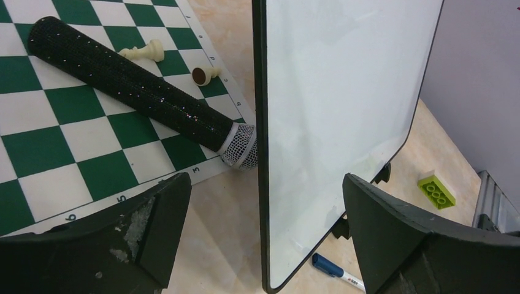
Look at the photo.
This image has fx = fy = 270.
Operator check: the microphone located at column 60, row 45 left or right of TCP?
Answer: Left.
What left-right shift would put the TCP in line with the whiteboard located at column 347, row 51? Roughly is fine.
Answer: Right by 7 cm.
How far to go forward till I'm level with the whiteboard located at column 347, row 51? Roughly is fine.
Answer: 11 cm.
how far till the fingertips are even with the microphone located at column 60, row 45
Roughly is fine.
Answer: 13 cm.
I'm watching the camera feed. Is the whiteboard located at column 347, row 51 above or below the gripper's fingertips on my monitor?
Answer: Above.
